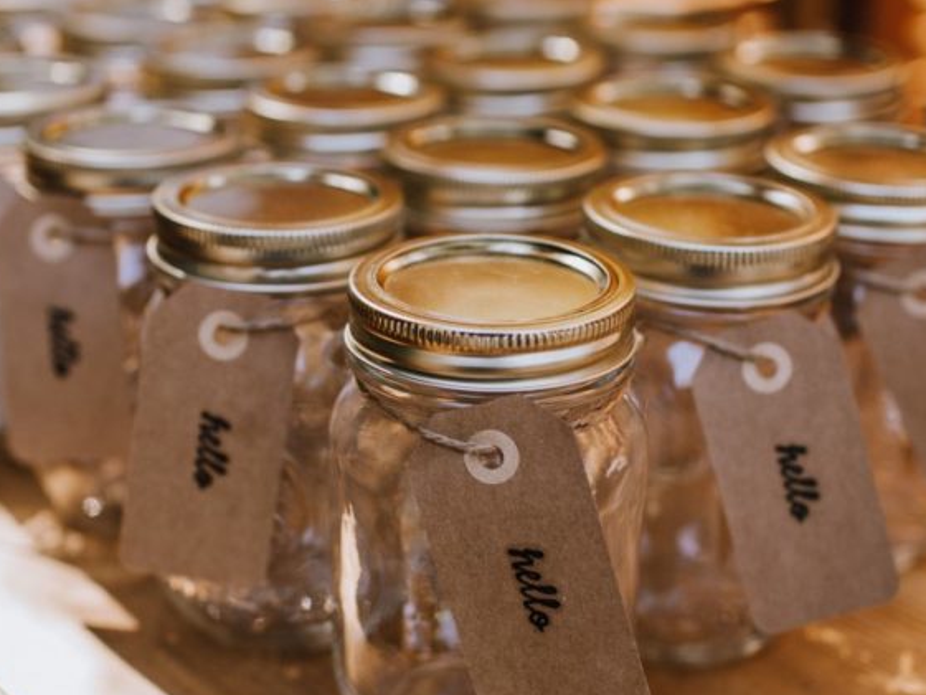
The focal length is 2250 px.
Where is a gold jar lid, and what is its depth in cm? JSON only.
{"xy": [494, 314], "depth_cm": 54.5}
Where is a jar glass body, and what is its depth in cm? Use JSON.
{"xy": [408, 596], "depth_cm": 57.3}
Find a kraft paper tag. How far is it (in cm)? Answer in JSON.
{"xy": [527, 572], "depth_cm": 53.7}
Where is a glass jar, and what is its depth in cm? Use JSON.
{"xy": [378, 418], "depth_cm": 56.2}
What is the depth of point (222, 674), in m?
0.617
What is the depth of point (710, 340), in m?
0.589
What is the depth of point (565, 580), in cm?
53.8
